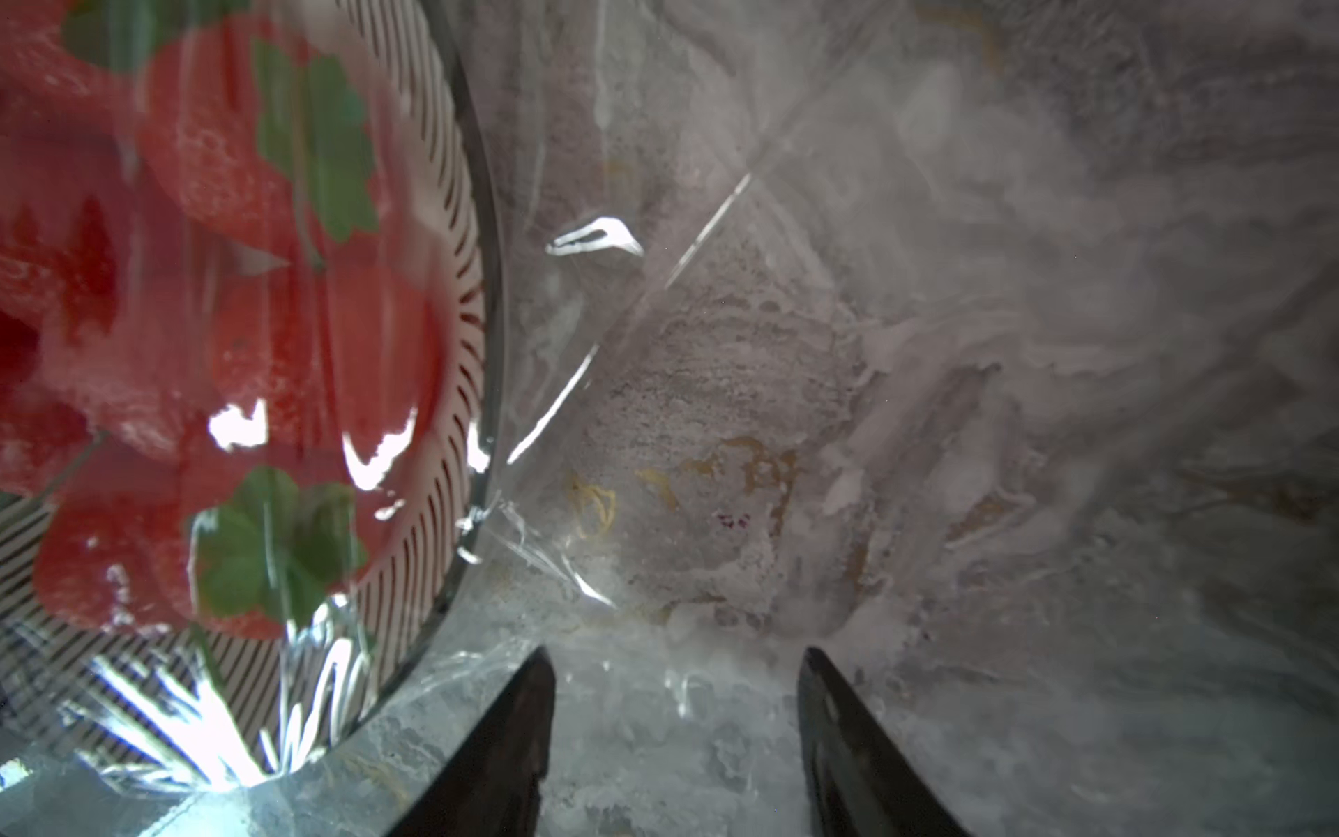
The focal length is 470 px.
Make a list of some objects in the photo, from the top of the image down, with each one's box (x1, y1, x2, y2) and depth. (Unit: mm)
1. clear plastic wrap: [116, 0, 1339, 837], 98 mm
2. red strawberry: [137, 14, 392, 259], 84 mm
3. red strawberry: [149, 435, 384, 639], 88 mm

